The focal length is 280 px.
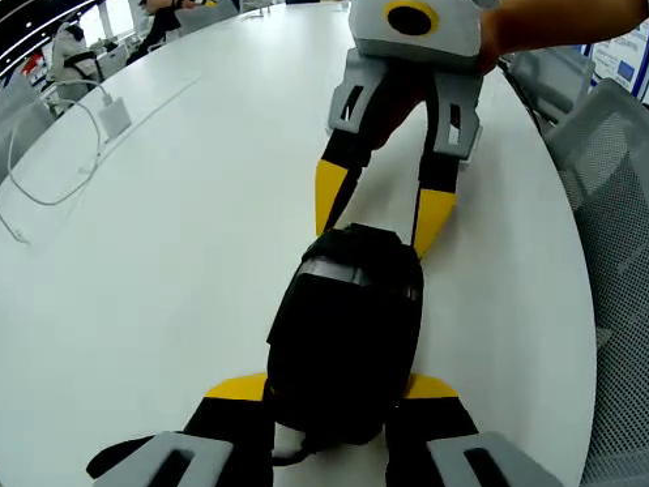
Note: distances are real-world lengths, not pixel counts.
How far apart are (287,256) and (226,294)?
1.97 inches

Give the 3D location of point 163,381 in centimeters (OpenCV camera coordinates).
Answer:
(-10.5, 8.8, 14.0)

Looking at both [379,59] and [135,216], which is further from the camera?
[135,216]

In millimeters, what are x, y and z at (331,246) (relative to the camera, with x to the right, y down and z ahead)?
(2, 1, 83)

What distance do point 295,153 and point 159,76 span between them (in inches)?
21.48

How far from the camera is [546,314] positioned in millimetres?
153

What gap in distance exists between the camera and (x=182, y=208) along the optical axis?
22.2cm

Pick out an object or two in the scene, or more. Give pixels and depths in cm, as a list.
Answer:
- tape measure (348, 328): 6.9 cm

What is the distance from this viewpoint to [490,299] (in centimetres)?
16.5

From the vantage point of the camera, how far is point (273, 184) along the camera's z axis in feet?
0.764

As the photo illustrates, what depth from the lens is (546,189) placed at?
226mm

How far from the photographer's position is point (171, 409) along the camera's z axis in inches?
5.12

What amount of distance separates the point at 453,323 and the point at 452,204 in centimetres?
7.5

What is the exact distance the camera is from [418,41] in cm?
11.0

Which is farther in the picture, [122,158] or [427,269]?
[122,158]

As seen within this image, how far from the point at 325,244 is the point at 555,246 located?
0.763 feet

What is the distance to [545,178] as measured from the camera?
0.237 meters

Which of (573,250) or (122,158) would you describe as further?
(122,158)
